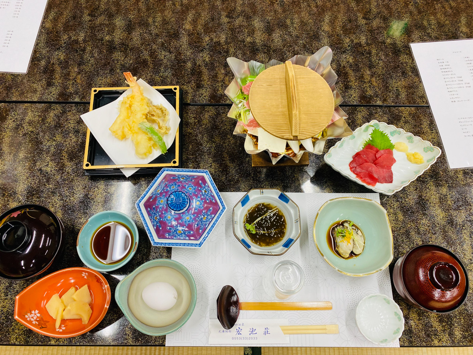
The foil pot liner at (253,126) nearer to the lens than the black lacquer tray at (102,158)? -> yep
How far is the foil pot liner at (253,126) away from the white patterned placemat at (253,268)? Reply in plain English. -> Going straight from the foil pot liner at (253,126) to the white patterned placemat at (253,268) covers 25.0 centimeters.
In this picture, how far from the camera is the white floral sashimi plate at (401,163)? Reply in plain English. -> From the viewpoint of this photo, the white floral sashimi plate at (401,163) is 58.9 centimeters away.
